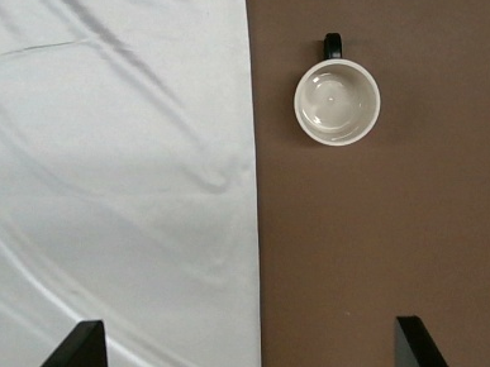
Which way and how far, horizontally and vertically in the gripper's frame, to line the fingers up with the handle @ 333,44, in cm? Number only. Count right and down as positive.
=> +7.2, -13.1
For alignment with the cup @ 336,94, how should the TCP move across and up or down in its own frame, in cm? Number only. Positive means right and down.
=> +7.7, -7.4
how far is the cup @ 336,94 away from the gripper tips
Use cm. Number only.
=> 44.7
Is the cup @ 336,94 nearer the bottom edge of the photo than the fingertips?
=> no
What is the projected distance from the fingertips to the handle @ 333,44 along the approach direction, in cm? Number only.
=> 42.2
